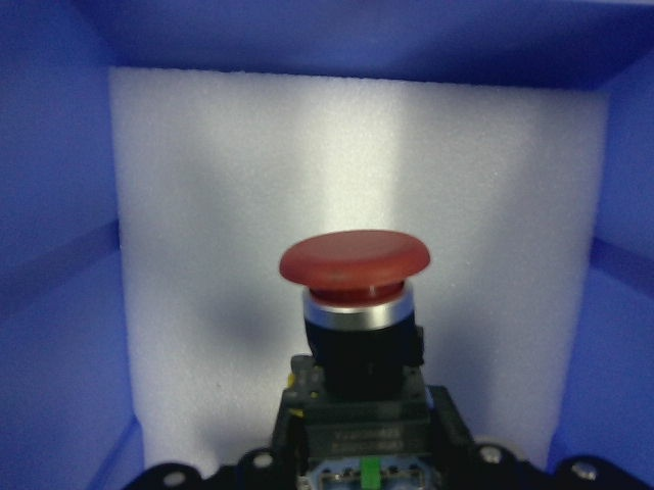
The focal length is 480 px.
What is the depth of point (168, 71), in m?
0.163
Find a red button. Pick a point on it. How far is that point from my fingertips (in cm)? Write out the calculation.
Where the fingertips would meet: at (364, 415), depth ≈ 16.0 cm
Red button: at (362, 265), depth ≈ 12.3 cm
Forward = object depth - fingertip depth = 12.3 - 16.0 = -3.7 cm
Right of the fingertips ≈ -0.3 cm
Down from the fingertips ≈ -5.2 cm
Distance = √(forward² + right² + down²) = √((-3.7)² + (-0.3)² + (-5.2)²) = 6.4 cm
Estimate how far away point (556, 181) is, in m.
0.175
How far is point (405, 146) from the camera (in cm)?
17.1
